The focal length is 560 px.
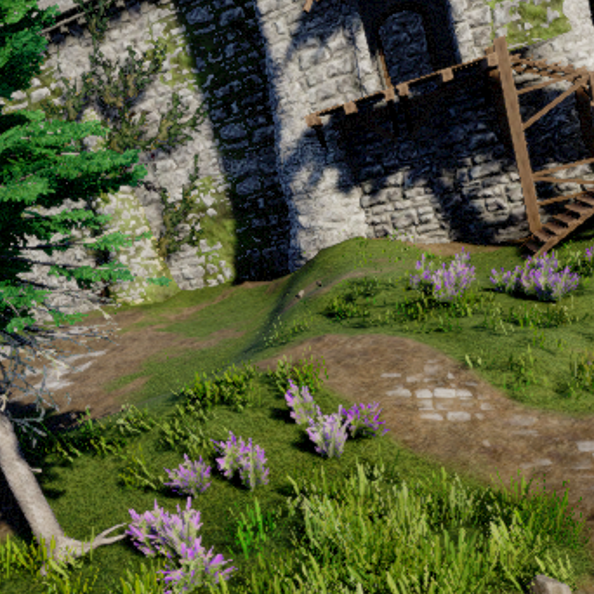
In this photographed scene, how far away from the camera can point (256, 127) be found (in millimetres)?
24412

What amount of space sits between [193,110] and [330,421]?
19966 millimetres

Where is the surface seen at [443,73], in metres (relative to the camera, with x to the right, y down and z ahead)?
(4.44, -6.94, 18.00)

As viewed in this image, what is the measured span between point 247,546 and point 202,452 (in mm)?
2580

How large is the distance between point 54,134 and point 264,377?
6472 mm

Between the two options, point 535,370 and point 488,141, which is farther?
point 488,141

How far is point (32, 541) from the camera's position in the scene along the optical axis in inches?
275

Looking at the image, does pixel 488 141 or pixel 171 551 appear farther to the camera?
pixel 488 141

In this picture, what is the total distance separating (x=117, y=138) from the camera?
82.1 ft

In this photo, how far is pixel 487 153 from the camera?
800 inches

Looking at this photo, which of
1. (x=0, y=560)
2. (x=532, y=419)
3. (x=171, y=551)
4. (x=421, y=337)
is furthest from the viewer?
(x=421, y=337)

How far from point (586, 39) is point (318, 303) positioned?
12927mm

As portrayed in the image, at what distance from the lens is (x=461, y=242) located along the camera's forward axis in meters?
21.1

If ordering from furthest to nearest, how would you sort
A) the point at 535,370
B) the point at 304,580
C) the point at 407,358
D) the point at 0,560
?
the point at 407,358, the point at 535,370, the point at 0,560, the point at 304,580

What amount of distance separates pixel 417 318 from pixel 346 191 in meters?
9.80

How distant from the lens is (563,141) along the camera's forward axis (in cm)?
1980

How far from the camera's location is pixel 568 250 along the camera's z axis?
17804 mm

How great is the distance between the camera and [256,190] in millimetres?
25103

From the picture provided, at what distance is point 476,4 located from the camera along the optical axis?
1941 cm

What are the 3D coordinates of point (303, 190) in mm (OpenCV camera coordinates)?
(107, -4046, 21309)

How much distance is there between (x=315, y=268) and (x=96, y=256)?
515 inches

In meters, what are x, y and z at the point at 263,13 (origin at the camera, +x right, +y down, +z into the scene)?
(-1.35, -10.41, 20.42)

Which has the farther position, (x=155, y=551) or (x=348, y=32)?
(x=348, y=32)
